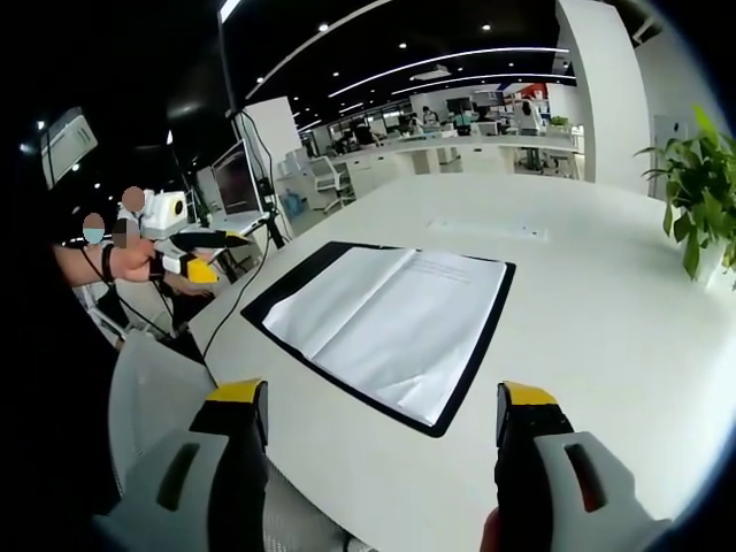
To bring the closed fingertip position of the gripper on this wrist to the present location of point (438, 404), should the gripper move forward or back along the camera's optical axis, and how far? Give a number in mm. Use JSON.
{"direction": "forward", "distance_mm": 97}

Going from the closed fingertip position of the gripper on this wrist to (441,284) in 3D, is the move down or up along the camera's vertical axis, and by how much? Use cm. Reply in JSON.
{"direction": "up", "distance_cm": 5.6}

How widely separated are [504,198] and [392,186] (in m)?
0.54

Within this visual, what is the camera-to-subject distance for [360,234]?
2.182 feet

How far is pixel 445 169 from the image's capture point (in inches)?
145.53

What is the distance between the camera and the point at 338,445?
215 millimetres

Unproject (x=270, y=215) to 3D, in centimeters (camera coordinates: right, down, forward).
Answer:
(-33.2, -20.4, 68.5)

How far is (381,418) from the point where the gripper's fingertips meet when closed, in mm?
138

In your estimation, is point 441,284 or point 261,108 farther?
point 261,108

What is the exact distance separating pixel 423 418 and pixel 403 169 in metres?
2.88

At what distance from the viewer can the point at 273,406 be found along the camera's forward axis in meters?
0.27

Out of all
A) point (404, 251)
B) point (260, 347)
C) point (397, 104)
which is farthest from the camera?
point (397, 104)

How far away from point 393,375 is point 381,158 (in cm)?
279.6

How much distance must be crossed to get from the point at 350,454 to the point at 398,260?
0.35 m

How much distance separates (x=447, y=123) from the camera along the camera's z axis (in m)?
4.49

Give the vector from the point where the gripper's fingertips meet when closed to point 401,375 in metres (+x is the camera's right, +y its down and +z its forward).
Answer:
(0.023, 0.045, 0.135)

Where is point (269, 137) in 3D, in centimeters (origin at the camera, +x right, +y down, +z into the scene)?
(-201.6, -268.5, 362.9)

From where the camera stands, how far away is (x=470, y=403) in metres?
0.22

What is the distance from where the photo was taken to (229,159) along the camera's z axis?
1.982ft

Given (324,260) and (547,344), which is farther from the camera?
(324,260)

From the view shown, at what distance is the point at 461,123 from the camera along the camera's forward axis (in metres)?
4.35

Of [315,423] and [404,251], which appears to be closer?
[315,423]

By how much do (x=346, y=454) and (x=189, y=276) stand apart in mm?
292

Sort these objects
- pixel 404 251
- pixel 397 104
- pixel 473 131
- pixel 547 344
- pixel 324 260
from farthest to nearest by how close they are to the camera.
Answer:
pixel 397 104 > pixel 473 131 > pixel 324 260 > pixel 404 251 > pixel 547 344

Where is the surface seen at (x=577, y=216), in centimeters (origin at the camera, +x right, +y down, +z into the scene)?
(52.7, -17.0, 46.2)

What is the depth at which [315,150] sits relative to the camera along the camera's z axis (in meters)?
4.79

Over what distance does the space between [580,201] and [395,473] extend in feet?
2.71
